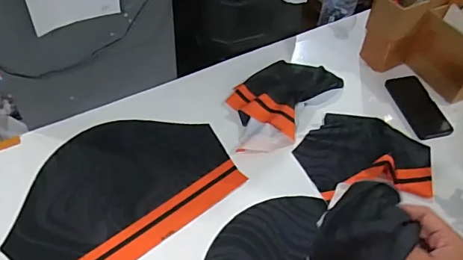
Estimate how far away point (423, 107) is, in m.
0.927
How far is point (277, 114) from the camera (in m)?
0.896
